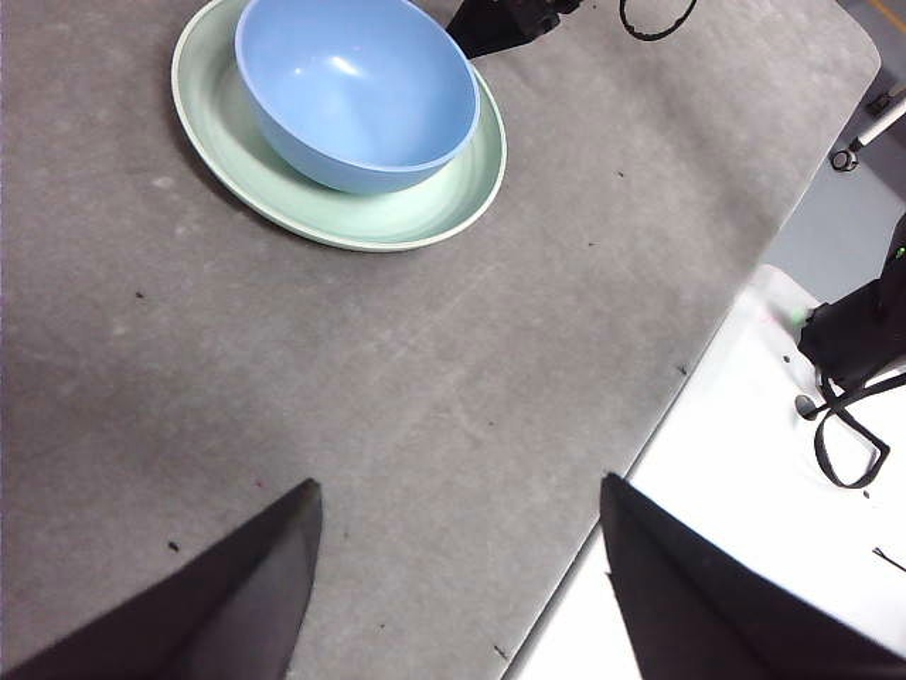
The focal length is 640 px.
<question>how far is the hand from the plate at (382,213) at the finger tips
Use a full sentence.</question>
<answer>From the fingertips, the distance to the plate at (382,213) comes to 28.9 cm.</answer>
<question>Gripper vs the bowl at (354,88) in the camera picture: move up or move down to point straight at it? Use a full sentence.</question>
<answer>To face the bowl at (354,88) head-on, the arm should shift in its camera frame up.</answer>
<question>Is the bowl at (354,88) leftward or rightward of the gripper? Use a full sentence.</question>
<answer>The bowl at (354,88) is positioned to the gripper's left.</answer>
<question>Approach-axis distance from fingertips to the bowl at (354,88), please. Use a full sentence.</question>
<answer>Looking down the gripper's axis, the fingertips are behind the bowl at (354,88) by 34.2 cm.</answer>
